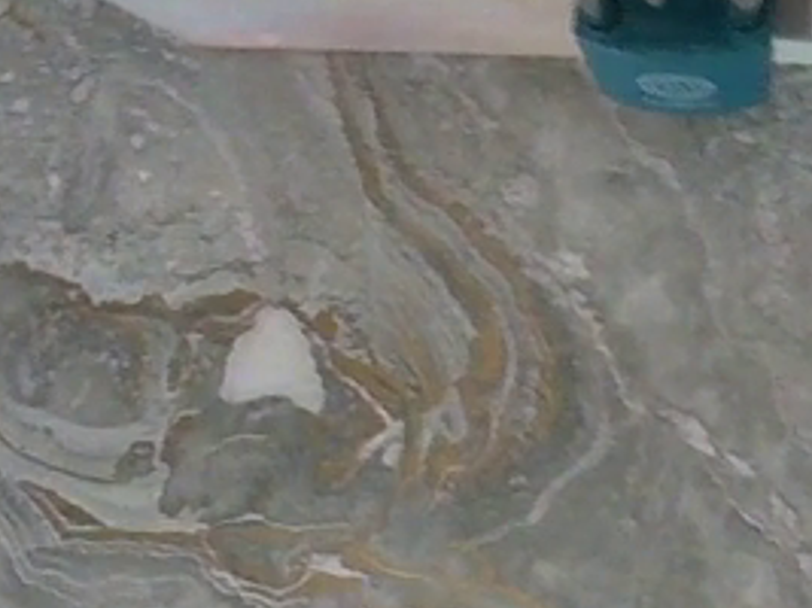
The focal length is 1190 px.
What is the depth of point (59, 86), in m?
0.230
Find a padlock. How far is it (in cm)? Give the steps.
Position in the image: (673, 19)
Edge pixels: (573, 25), (770, 25)
Size in the image = 770 - 573 = 197 px
Physical size ≈ 2.4 cm
Distance = focal length · physical size / size in the image = 1190 · 2.4 / 197 = 14.5 cm
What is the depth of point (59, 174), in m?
0.228
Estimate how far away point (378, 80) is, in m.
0.204
